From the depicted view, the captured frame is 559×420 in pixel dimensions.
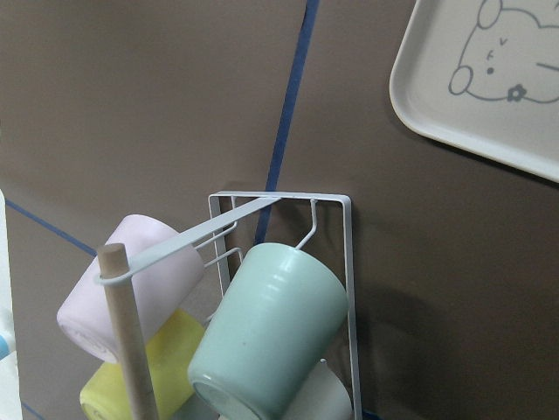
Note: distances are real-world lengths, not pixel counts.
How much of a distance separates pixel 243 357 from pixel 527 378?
219mm

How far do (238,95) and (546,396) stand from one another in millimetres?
325

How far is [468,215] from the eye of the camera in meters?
0.280

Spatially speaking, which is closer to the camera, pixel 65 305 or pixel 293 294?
pixel 293 294

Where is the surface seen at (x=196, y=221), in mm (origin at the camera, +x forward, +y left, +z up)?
(402, 82, -9)

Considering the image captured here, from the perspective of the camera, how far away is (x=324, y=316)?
22.8cm

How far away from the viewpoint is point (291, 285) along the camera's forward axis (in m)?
0.225

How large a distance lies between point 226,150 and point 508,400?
299 mm

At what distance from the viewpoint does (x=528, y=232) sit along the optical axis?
10.44 inches

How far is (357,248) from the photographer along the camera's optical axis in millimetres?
327

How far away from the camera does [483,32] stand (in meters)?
0.247

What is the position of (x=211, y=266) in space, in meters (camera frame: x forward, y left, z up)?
(0.408, 0.068, -0.054)

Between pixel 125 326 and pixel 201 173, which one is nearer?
pixel 125 326

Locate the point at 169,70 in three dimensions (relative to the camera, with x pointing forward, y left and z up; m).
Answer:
(0.370, 0.100, 0.129)

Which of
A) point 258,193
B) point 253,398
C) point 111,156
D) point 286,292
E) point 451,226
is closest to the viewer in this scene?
point 253,398

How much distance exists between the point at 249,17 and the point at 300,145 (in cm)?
10.7

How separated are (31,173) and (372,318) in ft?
1.493

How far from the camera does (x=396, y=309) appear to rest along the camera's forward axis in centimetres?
32.5

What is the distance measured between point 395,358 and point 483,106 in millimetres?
207

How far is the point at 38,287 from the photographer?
23.01 inches

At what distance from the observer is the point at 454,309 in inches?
11.89

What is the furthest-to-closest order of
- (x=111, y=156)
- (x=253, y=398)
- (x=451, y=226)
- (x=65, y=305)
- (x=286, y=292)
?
(x=111, y=156)
(x=451, y=226)
(x=65, y=305)
(x=286, y=292)
(x=253, y=398)

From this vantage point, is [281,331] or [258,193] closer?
[281,331]
